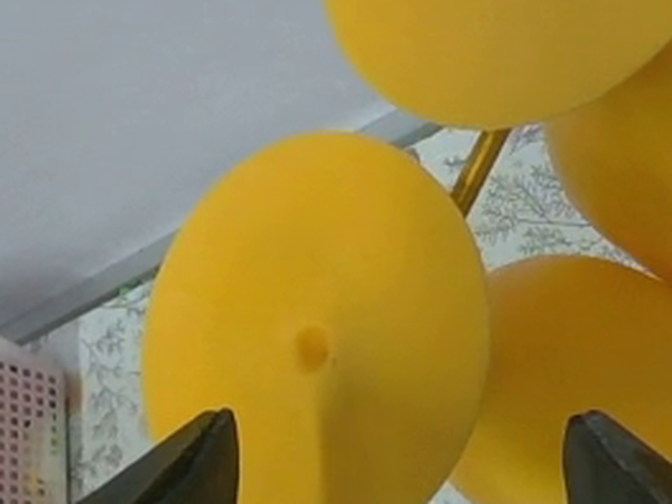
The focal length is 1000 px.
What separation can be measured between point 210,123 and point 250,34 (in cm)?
9.9

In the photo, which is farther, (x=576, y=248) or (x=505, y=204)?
(x=505, y=204)

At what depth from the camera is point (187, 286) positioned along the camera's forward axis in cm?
18.8

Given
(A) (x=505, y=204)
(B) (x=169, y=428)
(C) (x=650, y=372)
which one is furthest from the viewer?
(A) (x=505, y=204)

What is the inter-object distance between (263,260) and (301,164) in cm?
1.9

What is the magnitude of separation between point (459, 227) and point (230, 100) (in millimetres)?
493

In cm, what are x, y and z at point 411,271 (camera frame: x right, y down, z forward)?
(1.2, 0.3, 16.1)

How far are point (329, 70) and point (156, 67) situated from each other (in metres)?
0.10

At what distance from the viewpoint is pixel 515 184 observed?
0.58m

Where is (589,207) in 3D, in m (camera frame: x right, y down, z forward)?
(0.064, -0.011, 0.250)

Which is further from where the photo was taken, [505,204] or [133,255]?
[133,255]

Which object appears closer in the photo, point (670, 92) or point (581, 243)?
point (670, 92)

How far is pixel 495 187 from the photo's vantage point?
58.6cm

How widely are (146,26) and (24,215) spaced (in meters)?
0.25

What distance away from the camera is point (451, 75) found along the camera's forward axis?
0.16 meters

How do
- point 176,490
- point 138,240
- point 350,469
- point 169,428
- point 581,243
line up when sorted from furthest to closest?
point 138,240 → point 581,243 → point 169,428 → point 350,469 → point 176,490

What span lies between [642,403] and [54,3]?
405 millimetres

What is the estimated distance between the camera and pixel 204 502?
12.2cm

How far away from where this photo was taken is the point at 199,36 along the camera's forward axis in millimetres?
569

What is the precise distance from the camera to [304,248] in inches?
6.92

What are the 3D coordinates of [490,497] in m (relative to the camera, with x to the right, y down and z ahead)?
(0.037, 0.059, 0.235)

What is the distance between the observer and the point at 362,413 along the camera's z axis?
0.16m

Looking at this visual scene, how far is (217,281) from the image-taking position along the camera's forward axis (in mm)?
185
